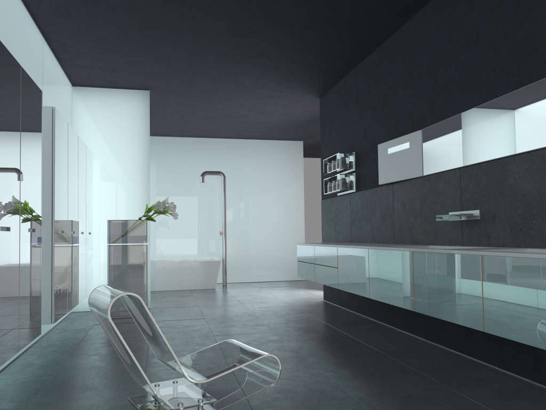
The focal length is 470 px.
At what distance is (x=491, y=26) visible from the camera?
4289 millimetres

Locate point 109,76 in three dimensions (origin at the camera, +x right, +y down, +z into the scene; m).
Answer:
(-2.62, -2.21, 7.54)

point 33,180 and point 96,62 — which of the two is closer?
point 33,180

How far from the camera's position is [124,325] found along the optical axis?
659 cm

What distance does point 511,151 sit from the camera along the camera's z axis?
4.00 meters

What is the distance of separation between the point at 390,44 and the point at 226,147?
267 inches

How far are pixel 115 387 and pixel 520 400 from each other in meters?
3.10

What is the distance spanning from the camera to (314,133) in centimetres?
1196

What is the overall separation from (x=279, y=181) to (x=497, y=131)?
28.5ft

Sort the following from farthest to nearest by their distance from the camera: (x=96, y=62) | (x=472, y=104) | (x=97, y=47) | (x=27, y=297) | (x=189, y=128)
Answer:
(x=189, y=128), (x=96, y=62), (x=97, y=47), (x=472, y=104), (x=27, y=297)

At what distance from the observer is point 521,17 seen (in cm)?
393

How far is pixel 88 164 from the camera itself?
277 inches

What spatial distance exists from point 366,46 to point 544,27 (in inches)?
119

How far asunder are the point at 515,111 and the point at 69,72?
20.8 feet

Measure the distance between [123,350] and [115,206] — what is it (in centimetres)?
529

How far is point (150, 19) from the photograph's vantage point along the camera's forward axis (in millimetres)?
5588

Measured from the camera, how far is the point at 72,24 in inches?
224

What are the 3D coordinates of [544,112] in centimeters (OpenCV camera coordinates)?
(209, -79, 365)

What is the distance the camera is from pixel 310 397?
3.55 m

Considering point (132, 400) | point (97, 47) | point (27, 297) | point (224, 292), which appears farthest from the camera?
point (224, 292)

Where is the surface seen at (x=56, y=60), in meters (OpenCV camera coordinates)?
(-3.10, -2.21, 6.76)

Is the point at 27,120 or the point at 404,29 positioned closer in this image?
the point at 27,120

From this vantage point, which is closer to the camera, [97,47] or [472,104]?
[472,104]
